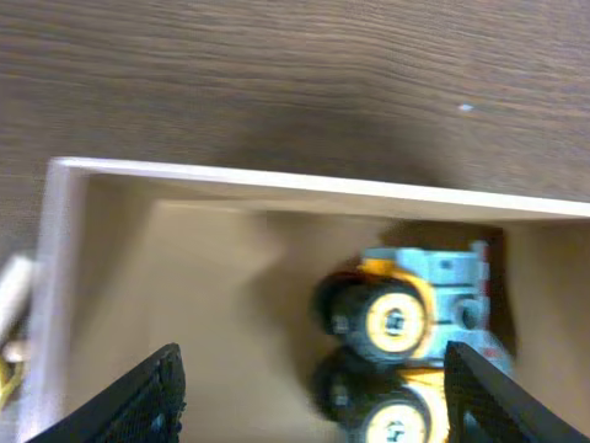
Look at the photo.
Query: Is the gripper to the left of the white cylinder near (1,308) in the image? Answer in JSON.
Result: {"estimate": false}
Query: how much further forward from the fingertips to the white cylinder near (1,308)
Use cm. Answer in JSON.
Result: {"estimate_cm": 9}
